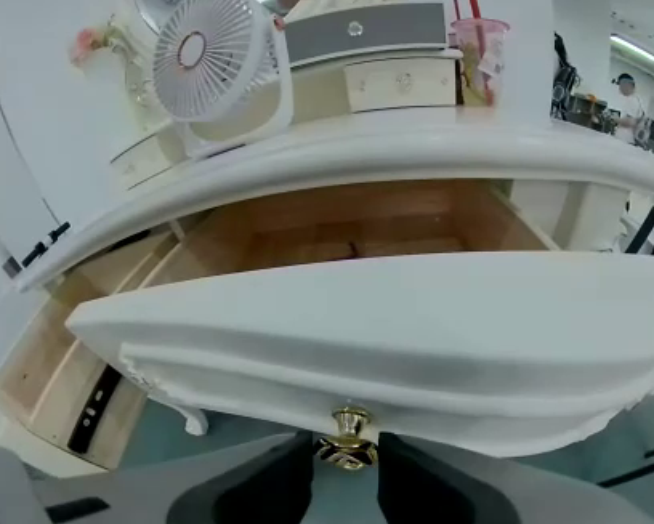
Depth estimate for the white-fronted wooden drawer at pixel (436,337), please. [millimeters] 89 millimeters
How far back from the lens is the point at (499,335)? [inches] 3.3 inches
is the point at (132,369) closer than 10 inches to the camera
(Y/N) Y
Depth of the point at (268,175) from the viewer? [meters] 0.166 meters
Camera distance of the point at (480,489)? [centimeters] 4.2 centimeters
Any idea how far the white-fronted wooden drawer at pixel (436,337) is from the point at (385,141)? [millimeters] 113 millimeters
